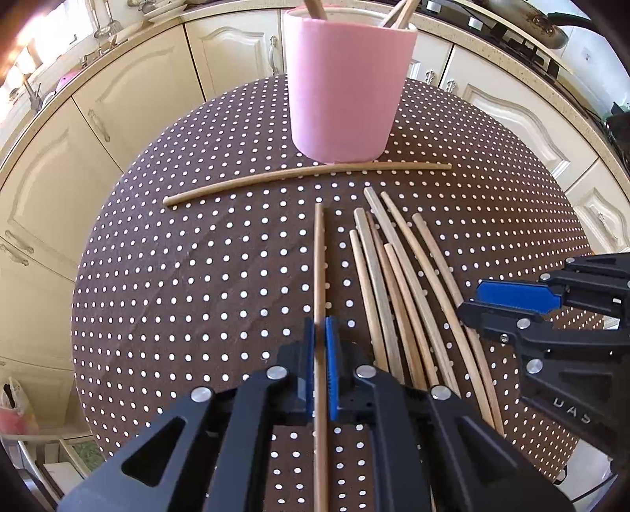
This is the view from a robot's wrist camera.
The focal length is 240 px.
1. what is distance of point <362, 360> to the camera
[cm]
8.9 cm
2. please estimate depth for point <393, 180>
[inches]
6.6 in
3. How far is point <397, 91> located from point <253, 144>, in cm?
12.1 cm
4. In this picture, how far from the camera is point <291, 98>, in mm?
138 mm
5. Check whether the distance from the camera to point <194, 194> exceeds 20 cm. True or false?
false
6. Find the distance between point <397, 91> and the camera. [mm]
118 mm
